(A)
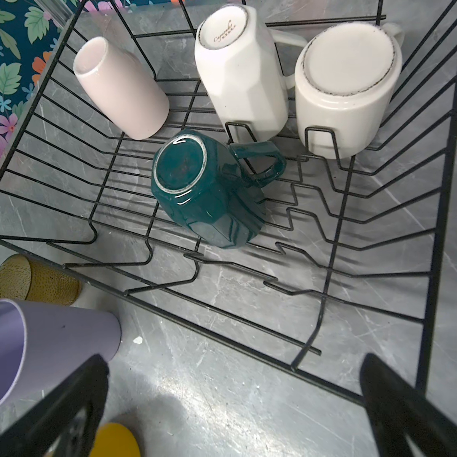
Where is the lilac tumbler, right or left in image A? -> Left
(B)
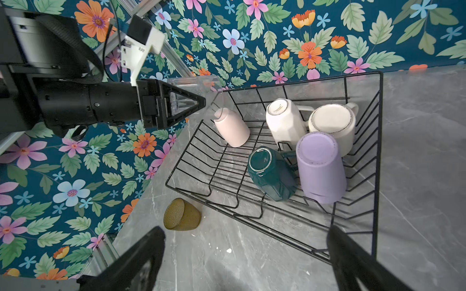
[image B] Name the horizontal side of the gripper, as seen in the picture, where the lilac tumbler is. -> Right
